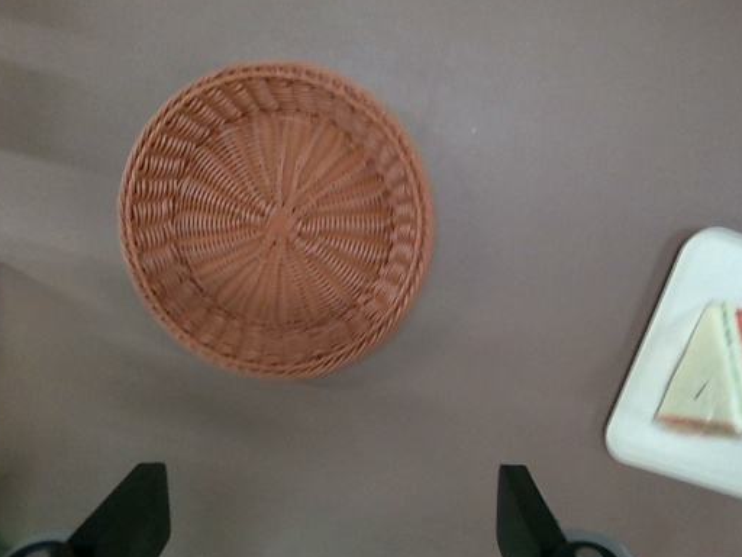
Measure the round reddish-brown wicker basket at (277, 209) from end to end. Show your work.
True size ≈ 28.7 cm
Endpoints: (164, 106), (388, 331)
Size in pixels = √((388 − 164)² + (331 − 106)²) = 317 px
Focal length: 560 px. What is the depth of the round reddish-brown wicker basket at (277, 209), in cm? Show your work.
Distance = focal length × true size / size in pixels = 560 × 28.7 / 317 = 50.7 cm
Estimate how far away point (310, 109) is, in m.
0.531
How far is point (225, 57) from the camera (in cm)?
54.3
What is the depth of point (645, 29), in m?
0.539
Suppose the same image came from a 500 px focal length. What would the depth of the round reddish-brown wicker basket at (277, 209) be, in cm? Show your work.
Distance = focal length × true size / size in pixels = 500 × 28.7 / 317 = 45.3 cm
